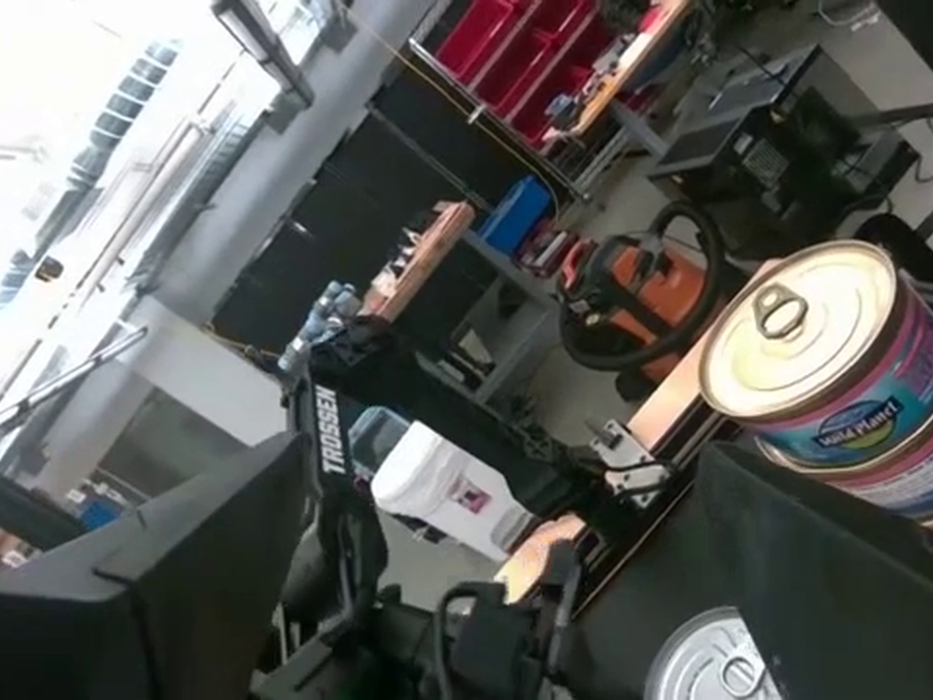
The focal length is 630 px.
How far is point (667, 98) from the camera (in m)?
3.716
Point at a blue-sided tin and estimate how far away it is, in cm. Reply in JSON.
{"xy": [829, 356], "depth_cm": 22.7}
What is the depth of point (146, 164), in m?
4.197
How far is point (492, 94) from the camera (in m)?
4.124
